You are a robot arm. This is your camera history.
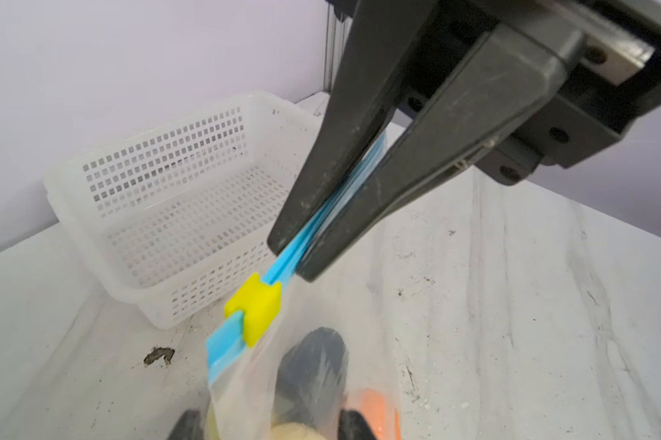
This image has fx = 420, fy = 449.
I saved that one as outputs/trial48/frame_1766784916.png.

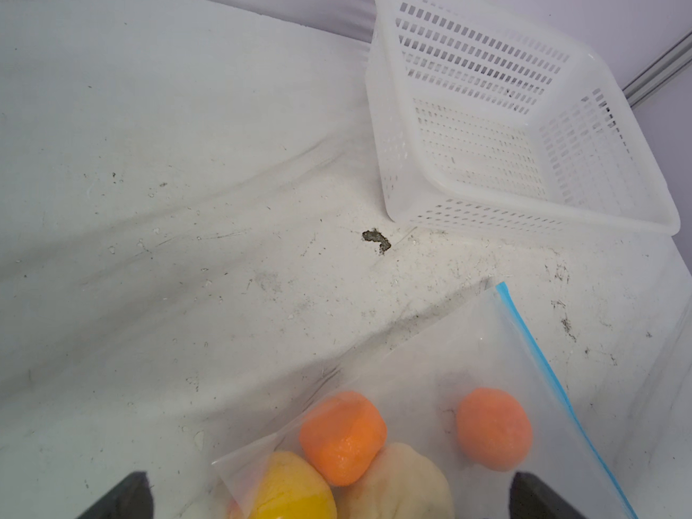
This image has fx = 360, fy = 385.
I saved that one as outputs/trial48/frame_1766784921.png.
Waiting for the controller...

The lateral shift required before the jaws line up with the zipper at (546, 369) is 9 inches right.
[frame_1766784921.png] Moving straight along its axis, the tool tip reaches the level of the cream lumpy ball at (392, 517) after 3 inches.
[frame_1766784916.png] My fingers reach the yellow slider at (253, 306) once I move 0 inches left, 1 inch up and 1 inch forward.
